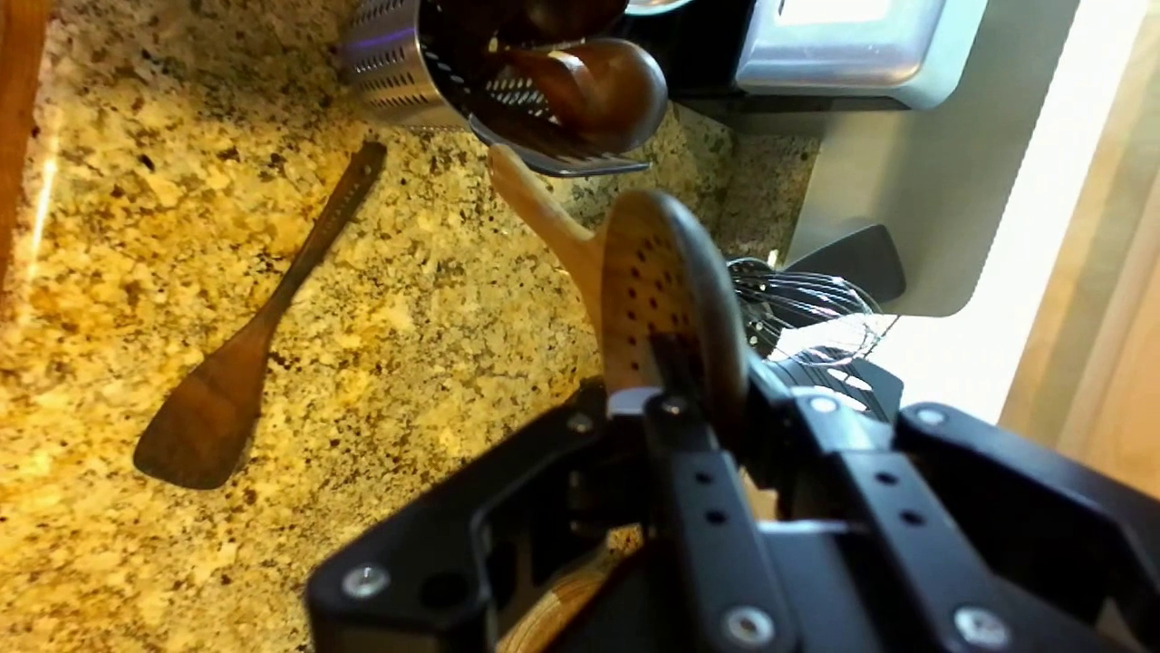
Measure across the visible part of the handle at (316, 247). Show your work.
Real size ≈ 16.8 cm
Edge pixels: (277, 315), (378, 143)
Size in pixels = √((378 - 277)² + (315 - 143)²) = 199 px
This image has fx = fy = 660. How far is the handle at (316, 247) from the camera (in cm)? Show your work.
Depth = focal length × real size / size in pixels = 660 × 16.8 / 199 = 55.7 cm
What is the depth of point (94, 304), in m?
0.490
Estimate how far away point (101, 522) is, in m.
0.527
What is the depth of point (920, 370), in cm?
59.8
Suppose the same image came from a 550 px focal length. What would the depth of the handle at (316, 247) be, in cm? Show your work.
Depth = focal length × real size / size in pixels = 550 × 16.8 / 199 = 46.4 cm
